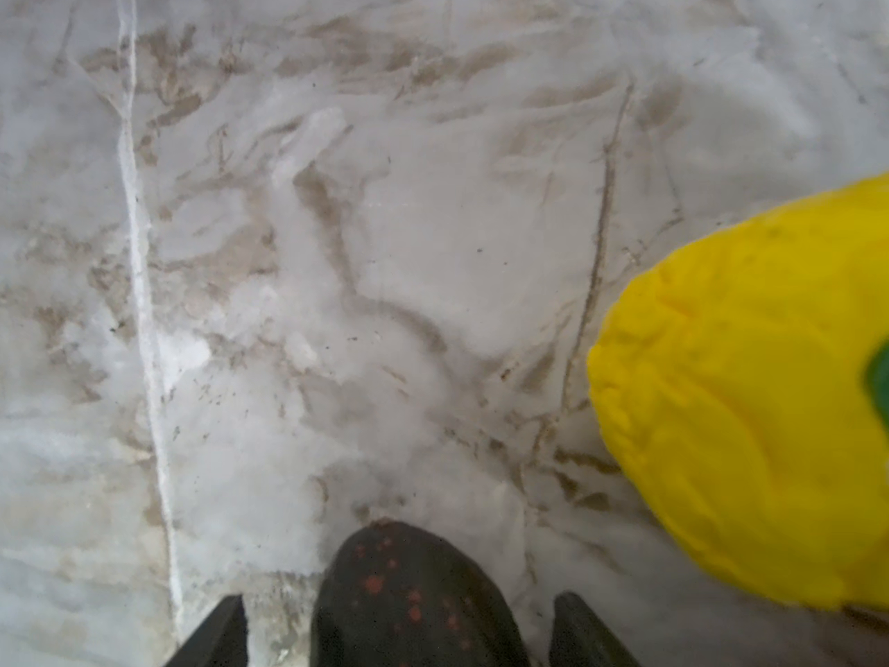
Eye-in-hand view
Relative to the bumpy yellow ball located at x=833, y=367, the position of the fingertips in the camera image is lower.
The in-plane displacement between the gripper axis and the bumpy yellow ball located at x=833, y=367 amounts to 2.1 inches to the right and 2.4 inches up.
